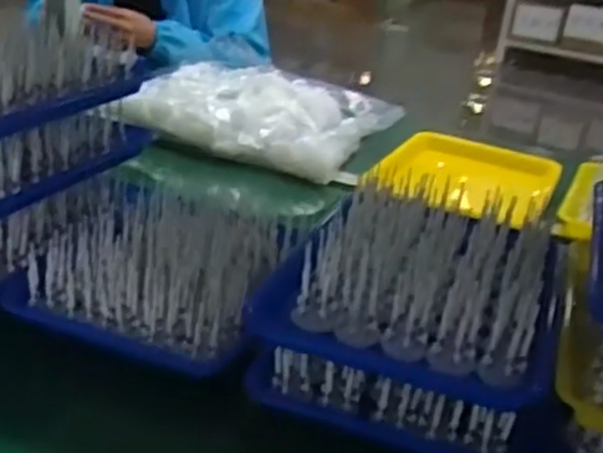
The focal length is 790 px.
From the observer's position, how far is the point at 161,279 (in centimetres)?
75.5

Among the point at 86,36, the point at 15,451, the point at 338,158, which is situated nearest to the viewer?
the point at 15,451

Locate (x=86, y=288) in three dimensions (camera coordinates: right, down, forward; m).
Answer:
(-0.206, 0.059, 0.759)

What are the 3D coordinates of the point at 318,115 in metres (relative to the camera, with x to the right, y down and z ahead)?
(0.029, -0.183, 1.293)

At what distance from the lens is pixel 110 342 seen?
0.74 m

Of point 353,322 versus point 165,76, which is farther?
point 165,76

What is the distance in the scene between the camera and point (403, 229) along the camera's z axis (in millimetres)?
708

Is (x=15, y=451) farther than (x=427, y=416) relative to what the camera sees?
Yes

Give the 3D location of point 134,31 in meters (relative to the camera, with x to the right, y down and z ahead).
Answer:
(-0.323, -0.378, 1.535)

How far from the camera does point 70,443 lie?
780mm

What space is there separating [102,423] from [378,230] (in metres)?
0.34

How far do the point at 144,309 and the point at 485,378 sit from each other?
31.9cm

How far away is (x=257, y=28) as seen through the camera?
1607 mm

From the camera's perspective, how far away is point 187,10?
1666mm

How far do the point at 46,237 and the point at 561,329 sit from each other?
1.706 feet

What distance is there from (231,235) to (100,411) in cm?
22.7

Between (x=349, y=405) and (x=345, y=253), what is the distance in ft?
0.43

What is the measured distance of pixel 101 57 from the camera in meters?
1.52

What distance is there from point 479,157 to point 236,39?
54.2 centimetres

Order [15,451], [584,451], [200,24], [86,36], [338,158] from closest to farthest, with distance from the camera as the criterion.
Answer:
[584,451] → [15,451] → [338,158] → [86,36] → [200,24]

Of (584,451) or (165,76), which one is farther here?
(165,76)

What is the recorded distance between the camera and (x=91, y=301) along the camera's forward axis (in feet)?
2.47

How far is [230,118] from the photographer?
1.23 meters
